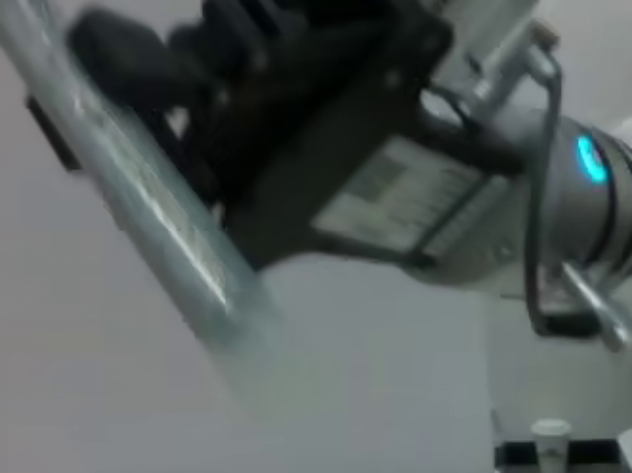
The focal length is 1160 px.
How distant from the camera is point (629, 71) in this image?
2386 millimetres

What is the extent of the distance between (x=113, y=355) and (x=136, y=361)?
0.053 ft

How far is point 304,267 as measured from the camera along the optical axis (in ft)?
2.443

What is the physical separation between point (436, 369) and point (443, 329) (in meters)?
0.027

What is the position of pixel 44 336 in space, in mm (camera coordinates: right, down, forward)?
(-182, 67, 770)

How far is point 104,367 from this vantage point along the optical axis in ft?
2.523

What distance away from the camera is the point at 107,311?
763mm

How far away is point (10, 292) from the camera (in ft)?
2.517

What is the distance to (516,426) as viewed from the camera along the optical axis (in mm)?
2655

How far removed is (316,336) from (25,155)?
0.223 m

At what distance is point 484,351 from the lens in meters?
0.741

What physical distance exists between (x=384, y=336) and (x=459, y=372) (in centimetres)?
5.2

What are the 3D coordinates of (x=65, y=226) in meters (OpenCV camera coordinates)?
(-0.164, -0.007, 0.757)

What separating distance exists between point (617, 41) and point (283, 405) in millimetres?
1793

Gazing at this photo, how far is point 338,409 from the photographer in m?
0.758

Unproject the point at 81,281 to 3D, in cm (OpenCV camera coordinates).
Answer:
(-15.5, 2.9, 76.1)

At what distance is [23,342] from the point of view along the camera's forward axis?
0.772 m
